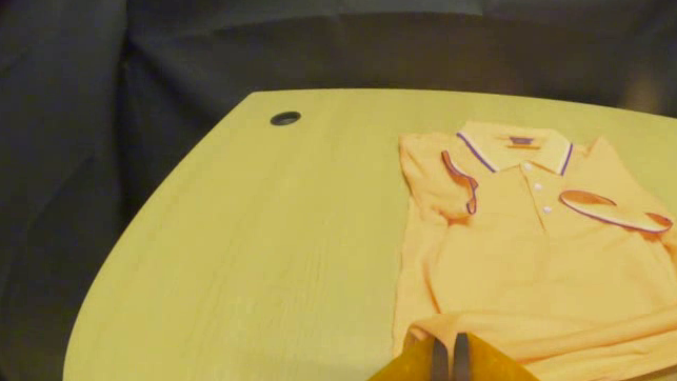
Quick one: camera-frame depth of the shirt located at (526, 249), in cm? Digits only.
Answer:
31
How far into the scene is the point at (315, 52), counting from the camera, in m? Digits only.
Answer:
0.72
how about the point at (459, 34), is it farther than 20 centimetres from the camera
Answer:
yes
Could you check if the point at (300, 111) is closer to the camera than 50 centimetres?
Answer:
no
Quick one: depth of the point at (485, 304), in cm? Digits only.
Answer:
26
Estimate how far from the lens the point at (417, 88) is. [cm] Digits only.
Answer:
71
